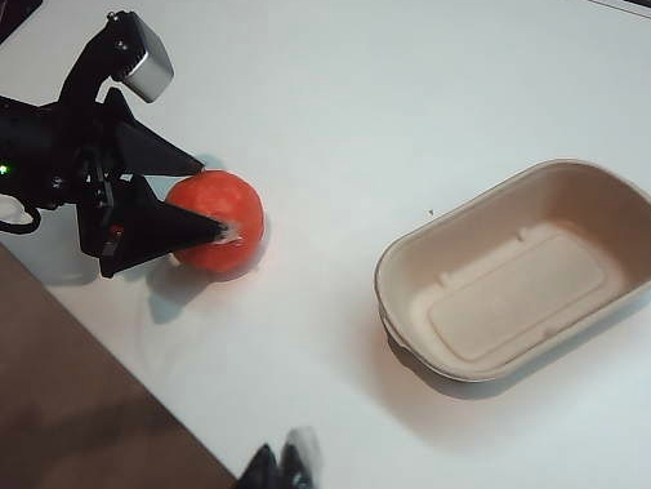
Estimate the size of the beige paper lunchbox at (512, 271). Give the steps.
Actual span ≈ 19.2 cm
Edges: (396, 340), (645, 194)
Span in pixels = sqrt((645 - 396)^2 + (340 - 194)^2) = 289 px
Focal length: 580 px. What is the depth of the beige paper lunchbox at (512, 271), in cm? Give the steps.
Distance = focal length * actual span / span in pixels = 580 * 19.2 / 289 = 38.5 cm
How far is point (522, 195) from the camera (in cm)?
41.6
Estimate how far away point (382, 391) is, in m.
0.383
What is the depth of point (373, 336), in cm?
40.8
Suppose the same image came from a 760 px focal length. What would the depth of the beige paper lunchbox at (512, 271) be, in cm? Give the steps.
Distance = focal length * actual span / span in pixels = 760 * 19.2 / 289 = 50.5 cm
